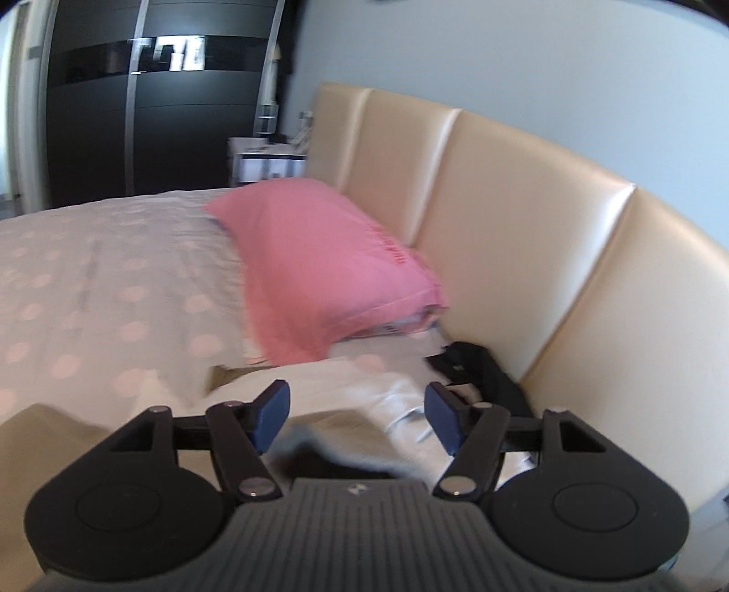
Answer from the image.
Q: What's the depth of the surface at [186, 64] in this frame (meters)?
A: 1.568 m
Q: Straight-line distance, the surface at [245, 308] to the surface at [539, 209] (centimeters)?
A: 69.8 cm
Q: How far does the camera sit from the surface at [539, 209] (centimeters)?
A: 59.6 cm
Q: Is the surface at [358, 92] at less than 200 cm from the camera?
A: yes
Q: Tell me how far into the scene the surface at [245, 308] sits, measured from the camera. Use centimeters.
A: 80.0 cm
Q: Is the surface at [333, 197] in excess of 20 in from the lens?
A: yes
